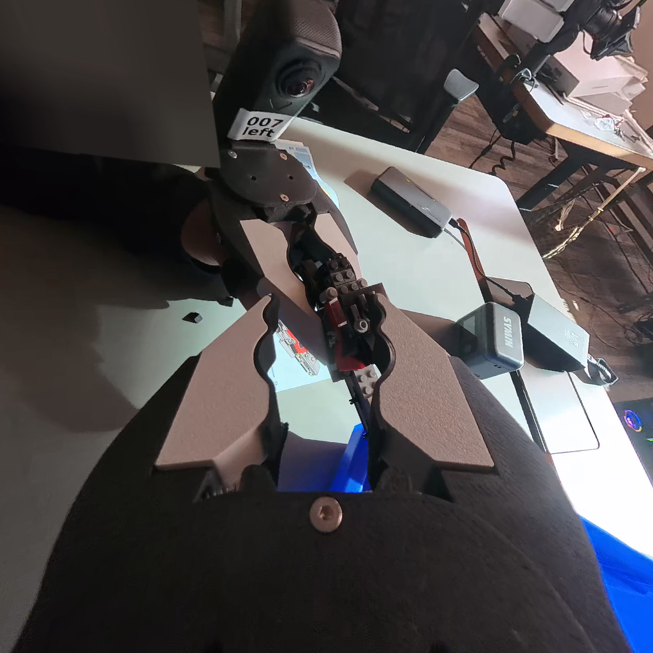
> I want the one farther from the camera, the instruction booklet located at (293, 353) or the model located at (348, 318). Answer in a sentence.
The instruction booklet is farther.
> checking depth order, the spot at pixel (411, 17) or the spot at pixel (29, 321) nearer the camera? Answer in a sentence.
Pretty sure it's the spot at pixel (29, 321).
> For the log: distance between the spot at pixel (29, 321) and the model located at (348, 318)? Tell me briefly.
About 263mm, straight-line.
